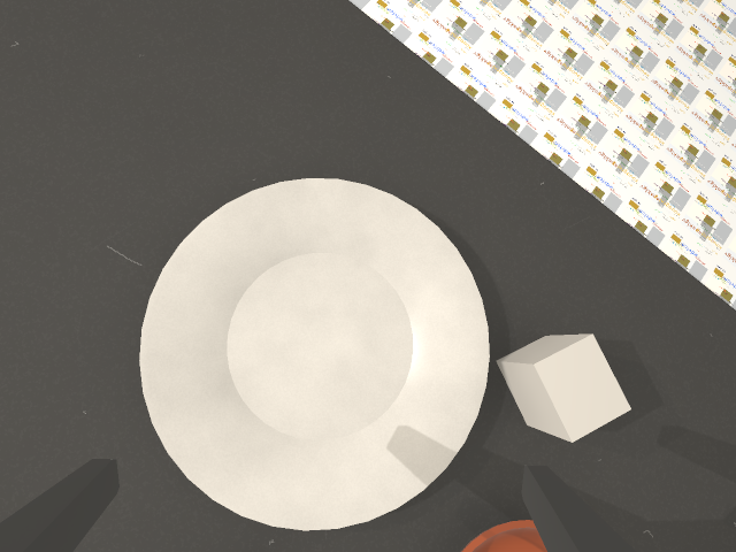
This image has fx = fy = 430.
Seen from the camera, the plate located at (314, 354) lies at a depth of 0.204 meters.
The camera sees the block located at (564, 385) at a depth of 0.179 meters.
The actual distance between the block located at (564, 385) and the plate located at (314, 354) is close to 0.109 meters.
Taking depth into account, the spot at (222, 328) and the spot at (515, 52) are 1.359 meters apart.
The distance from the camera to the spot at (224, 398) is 0.194 meters.
From the lens, the spot at (365, 485) is about 0.190 meters away.
